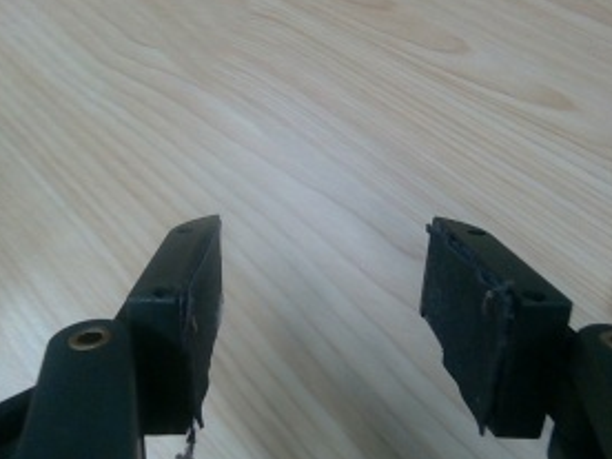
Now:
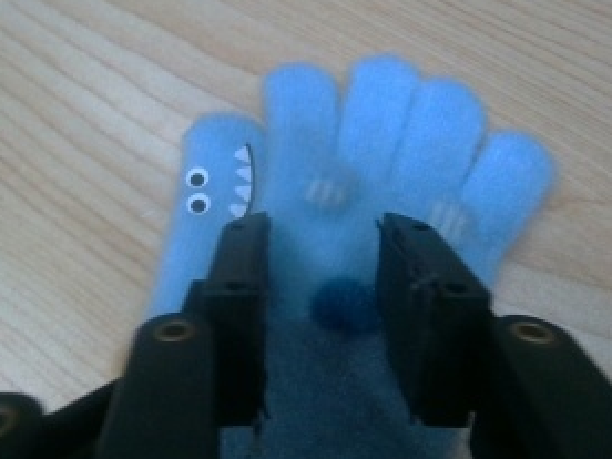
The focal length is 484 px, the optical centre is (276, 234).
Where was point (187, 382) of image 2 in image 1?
on the gripper
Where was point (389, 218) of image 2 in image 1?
on the gripper
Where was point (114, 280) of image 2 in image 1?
out of view
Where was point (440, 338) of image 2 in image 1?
on the gripper
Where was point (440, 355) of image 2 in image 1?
on the gripper
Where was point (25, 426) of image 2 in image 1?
on the gripper
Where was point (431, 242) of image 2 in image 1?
on the gripper
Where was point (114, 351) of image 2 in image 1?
out of view
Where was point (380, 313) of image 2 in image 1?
on the gripper
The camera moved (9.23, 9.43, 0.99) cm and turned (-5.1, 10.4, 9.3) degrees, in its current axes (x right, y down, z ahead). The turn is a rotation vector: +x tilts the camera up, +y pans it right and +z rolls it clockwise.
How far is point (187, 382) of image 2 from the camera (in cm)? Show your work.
Match in image 1: it moves with the camera, so can't triangulate
Estimated depth ≈ 5.9 cm
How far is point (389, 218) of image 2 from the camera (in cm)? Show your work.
Match in image 1: it moves with the camera, so can't triangulate
Estimated depth ≈ 10.4 cm
